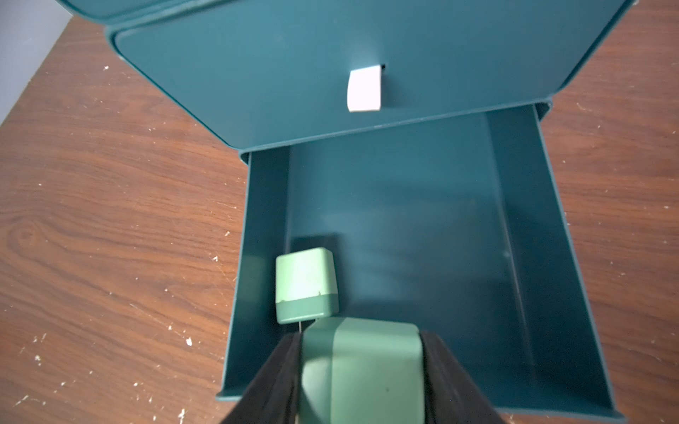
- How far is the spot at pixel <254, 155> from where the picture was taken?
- around 17.2 cm
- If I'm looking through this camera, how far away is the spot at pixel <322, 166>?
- around 22.6 cm
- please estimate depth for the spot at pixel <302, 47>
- around 9.5 cm
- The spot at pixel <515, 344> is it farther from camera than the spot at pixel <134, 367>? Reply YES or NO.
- NO
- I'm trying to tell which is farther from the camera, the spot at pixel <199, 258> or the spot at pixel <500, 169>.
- the spot at pixel <199, 258>
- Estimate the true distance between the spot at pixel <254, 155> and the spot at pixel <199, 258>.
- around 12.3 cm
